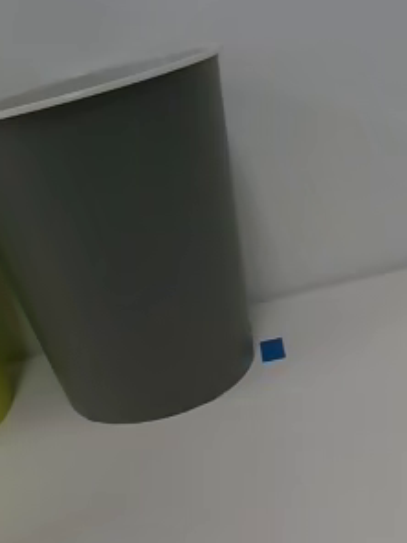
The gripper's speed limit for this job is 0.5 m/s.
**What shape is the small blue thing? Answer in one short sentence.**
The small blue thing is roughly square.

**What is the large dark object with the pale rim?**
A cup or bin

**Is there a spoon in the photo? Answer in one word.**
No

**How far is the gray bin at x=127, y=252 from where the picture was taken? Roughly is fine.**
48 cm

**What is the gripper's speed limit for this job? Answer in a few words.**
0.5 m/s

